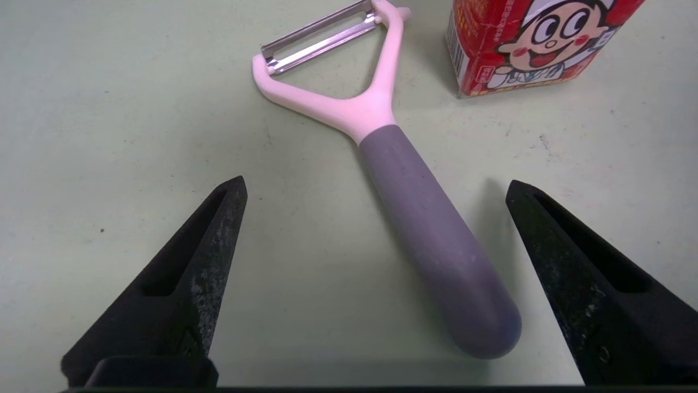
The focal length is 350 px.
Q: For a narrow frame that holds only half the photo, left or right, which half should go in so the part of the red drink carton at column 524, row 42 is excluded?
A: Left.
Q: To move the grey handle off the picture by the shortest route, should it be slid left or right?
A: Right.
